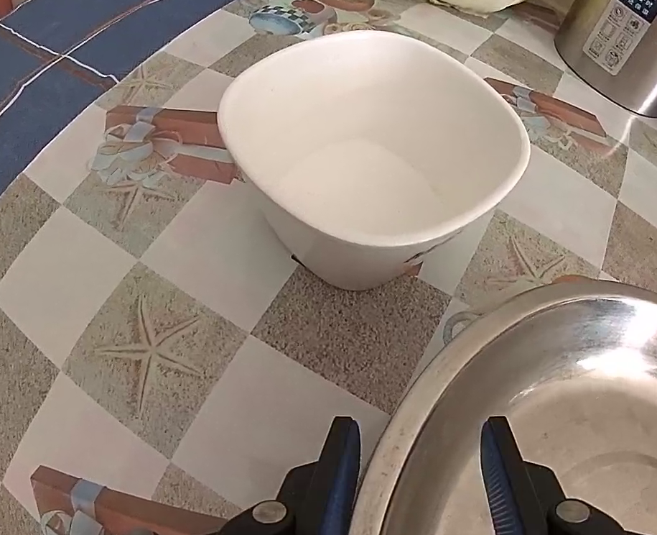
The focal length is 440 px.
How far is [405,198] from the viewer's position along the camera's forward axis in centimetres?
21.1

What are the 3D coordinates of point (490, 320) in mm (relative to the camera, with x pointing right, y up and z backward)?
(46, -15, -118)

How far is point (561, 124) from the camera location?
0.257 metres

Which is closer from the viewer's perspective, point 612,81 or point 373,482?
point 373,482

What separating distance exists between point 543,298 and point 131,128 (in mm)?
231

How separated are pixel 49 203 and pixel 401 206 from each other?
190 millimetres

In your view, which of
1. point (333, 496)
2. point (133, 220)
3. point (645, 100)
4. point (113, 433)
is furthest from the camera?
point (645, 100)

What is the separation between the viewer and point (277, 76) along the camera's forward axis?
0.173 meters

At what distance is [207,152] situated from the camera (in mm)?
224

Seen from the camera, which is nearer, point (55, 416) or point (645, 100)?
point (55, 416)

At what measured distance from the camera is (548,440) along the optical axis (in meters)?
0.127

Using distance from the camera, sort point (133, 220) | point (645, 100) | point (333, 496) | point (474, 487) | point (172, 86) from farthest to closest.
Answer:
point (645, 100), point (172, 86), point (133, 220), point (474, 487), point (333, 496)

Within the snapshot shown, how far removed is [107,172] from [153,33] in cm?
14.0

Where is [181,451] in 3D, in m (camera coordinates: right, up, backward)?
(-0.060, -0.068, -0.154)

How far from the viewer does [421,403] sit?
103 mm

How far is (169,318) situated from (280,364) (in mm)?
53

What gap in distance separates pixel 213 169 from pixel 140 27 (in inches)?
7.09

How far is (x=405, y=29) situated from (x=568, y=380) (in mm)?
272

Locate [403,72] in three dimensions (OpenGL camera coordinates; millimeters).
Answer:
(31, 92, -191)

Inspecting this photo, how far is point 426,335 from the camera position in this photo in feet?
0.598

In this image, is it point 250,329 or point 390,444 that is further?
point 250,329

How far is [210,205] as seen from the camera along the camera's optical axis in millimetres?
207

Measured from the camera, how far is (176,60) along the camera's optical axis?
26.3 centimetres
